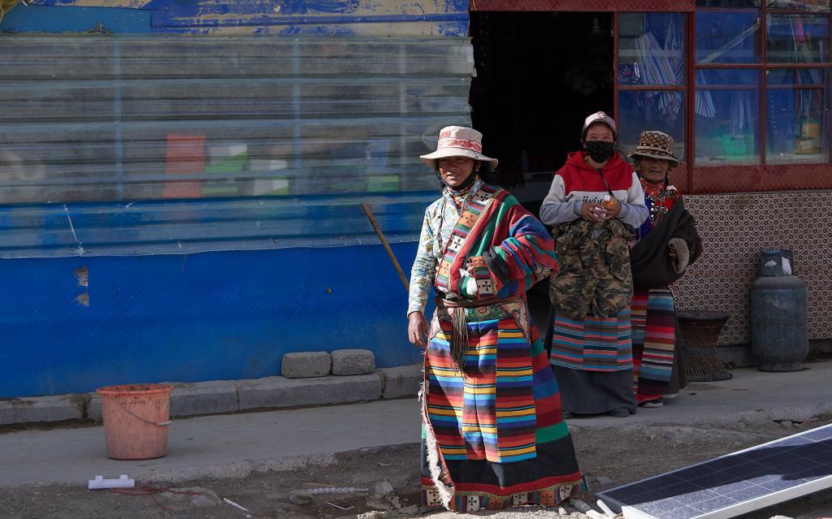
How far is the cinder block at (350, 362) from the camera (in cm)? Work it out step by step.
Edges: (330, 363), (375, 361)
True size: about 29.9 cm
Apparent size = sqrt((375 - 330)^2 + (363 - 361)^2) = 45 px
Focal length: about 1150 px
Depth = focal length * true size / apparent size = 1150 * 29.9 / 45 = 764.1 cm
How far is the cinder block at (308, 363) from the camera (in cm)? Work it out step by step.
Edges: (281, 365), (331, 364)
True size: about 32.9 cm
Apparent size = sqrt((331 - 281)^2 + (365 - 364)^2) = 50 px
Depth = focal length * true size / apparent size = 1150 * 32.9 / 50 = 756.7 cm
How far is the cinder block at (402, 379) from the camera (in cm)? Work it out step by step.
Edges: (377, 373), (422, 373)
True size: about 30.1 cm
Apparent size = 422 - 377 = 45 px
Depth = focal length * true size / apparent size = 1150 * 30.1 / 45 = 769.2 cm
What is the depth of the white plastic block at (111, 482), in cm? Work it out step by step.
Edges: (87, 483), (135, 481)
True size: about 23.2 cm
Apparent size = sqrt((135 - 87)^2 + (483 - 481)^2) = 48 px
Depth = focal length * true size / apparent size = 1150 * 23.2 / 48 = 555.8 cm
